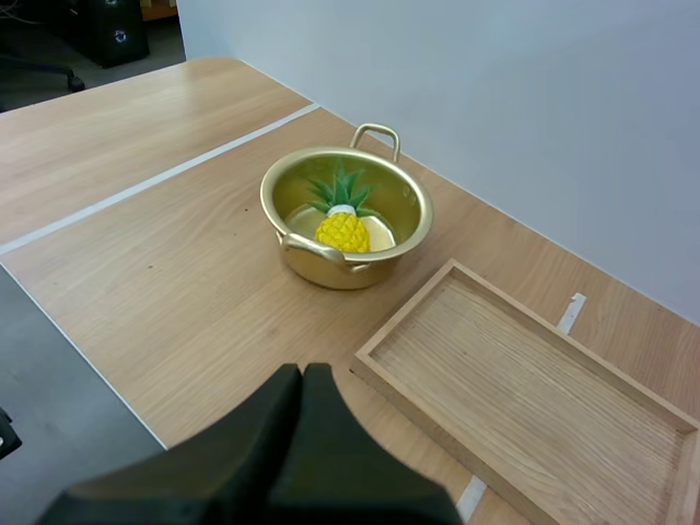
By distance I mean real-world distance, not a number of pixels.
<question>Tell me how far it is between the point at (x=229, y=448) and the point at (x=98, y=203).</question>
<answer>45.8 centimetres.</answer>
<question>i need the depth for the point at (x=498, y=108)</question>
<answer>47.2 centimetres.</answer>
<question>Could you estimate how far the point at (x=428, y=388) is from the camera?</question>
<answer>35.3 centimetres.</answer>
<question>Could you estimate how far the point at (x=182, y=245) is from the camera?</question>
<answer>42.3 centimetres.</answer>
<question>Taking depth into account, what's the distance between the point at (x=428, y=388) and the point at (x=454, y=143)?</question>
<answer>31.9 centimetres.</answer>
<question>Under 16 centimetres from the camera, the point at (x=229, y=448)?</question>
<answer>Yes.</answer>
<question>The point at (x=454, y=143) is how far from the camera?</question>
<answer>53.1 centimetres.</answer>
